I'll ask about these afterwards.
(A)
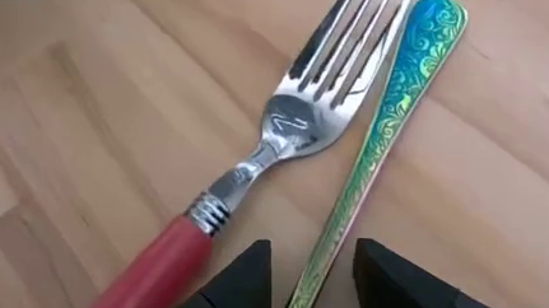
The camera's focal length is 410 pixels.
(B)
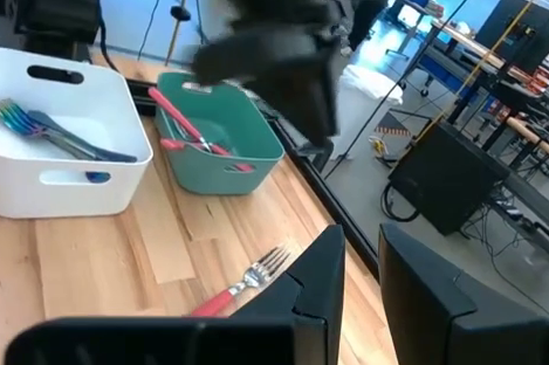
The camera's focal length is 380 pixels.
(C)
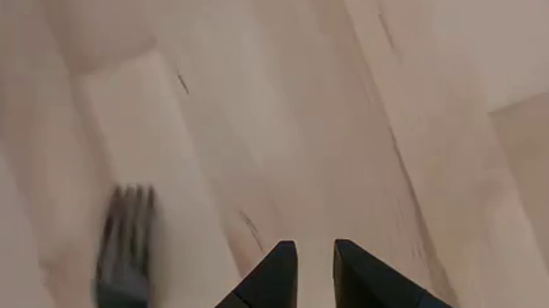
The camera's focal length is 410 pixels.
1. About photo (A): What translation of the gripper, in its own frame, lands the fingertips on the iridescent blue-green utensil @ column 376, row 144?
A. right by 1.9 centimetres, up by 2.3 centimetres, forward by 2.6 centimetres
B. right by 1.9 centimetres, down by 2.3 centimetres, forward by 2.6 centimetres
A. right by 1.9 centimetres, up by 2.3 centimetres, forward by 2.6 centimetres
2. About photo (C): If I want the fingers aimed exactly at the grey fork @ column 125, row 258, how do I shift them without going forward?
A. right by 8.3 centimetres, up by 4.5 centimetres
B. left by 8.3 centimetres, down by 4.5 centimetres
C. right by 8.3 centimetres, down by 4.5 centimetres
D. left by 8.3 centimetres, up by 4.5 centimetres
B. left by 8.3 centimetres, down by 4.5 centimetres
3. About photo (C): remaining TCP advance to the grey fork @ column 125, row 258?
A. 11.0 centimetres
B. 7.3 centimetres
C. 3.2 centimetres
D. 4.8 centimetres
B. 7.3 centimetres
